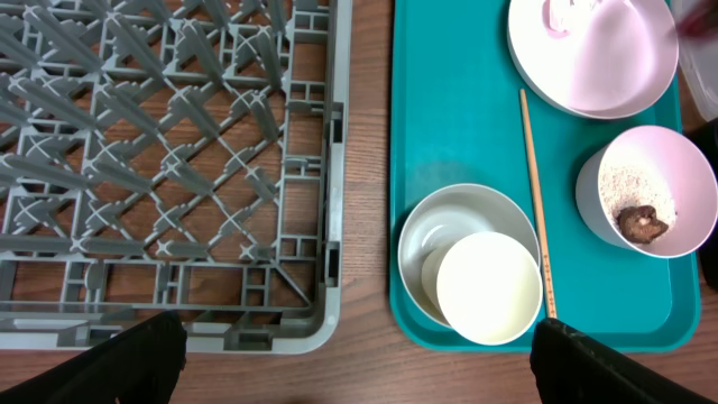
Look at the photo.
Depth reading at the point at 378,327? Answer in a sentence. The point at 378,327 is at a depth of 0.33m.
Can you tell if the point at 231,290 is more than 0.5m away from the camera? No.
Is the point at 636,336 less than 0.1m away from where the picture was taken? No.
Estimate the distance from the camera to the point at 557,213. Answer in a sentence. By my estimate, the point at 557,213 is 0.36m from the camera.
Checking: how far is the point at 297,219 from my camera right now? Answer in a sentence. The range from the camera to the point at 297,219 is 0.33m.
